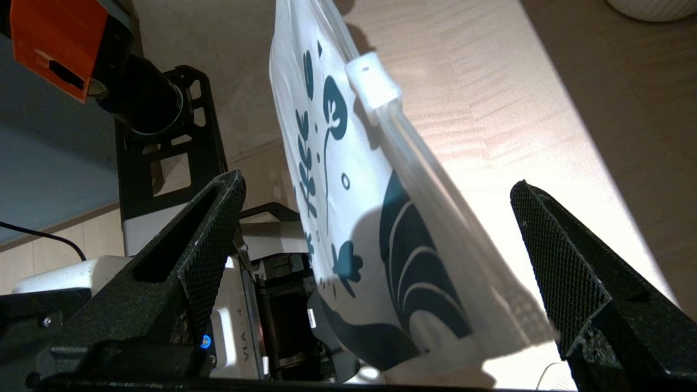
Could you estimate how far the spot at pixel (444, 20) is from the camera? (Unit: inches)
Answer:
I'd estimate 13.0 in.
Judge whether the spot at pixel (653, 49) lies more than 7 in away from the camera. Reply YES or NO.
Answer:
YES.
Please determine whether the spot at pixel (25, 257) is closer to the camera than the spot at pixel (32, 118). Reply YES or NO.
Answer:
NO.
